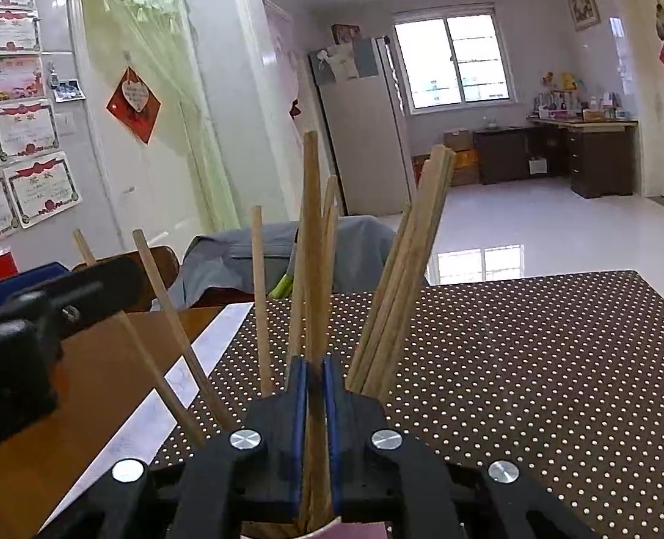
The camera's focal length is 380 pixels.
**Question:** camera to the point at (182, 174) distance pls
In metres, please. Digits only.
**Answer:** 1.90

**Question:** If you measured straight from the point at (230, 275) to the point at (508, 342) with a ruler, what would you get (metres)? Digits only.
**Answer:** 0.55

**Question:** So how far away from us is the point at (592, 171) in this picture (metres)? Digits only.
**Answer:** 2.87

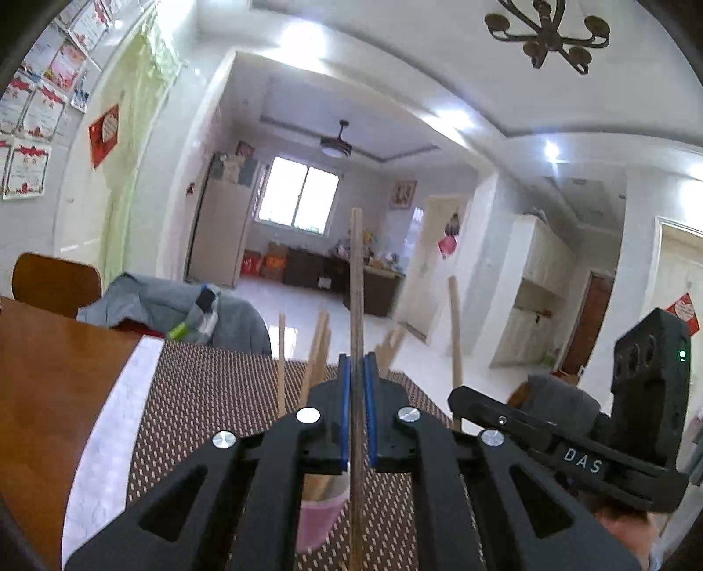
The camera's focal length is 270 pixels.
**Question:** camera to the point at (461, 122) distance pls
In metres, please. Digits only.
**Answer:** 2.27

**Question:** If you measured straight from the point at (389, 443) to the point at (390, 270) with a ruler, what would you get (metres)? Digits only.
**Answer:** 4.01

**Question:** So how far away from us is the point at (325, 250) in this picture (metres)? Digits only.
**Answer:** 4.66

